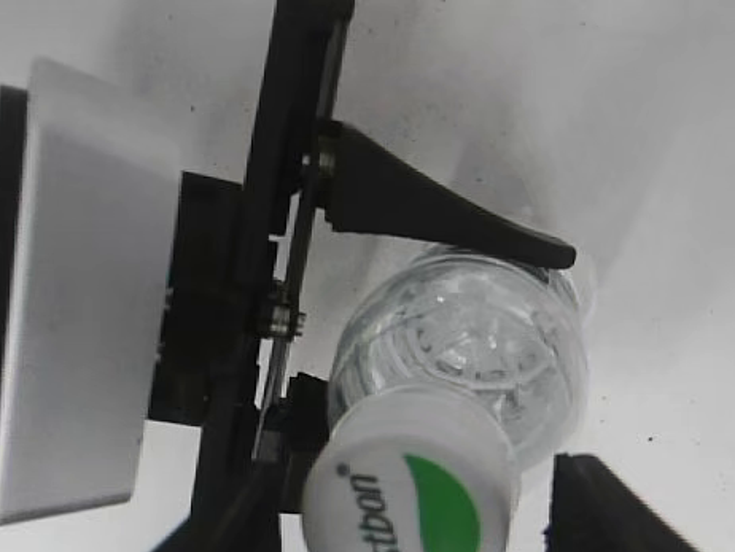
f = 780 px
[request] How far off is the cap at (408, 527) from the hand's fingertips? Answer in a sentence.
[reply] The gap from the gripper tips to the cap at (408, 527) is around 16 mm.
